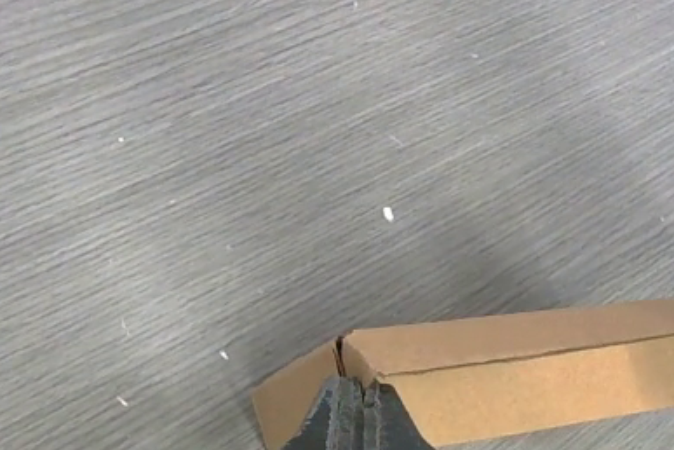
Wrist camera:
The off-center distance of the box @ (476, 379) from the gripper centerline is 2.6 cm to the right.
The remaining forward travel before the fingers are even with the box is 0.6 cm.
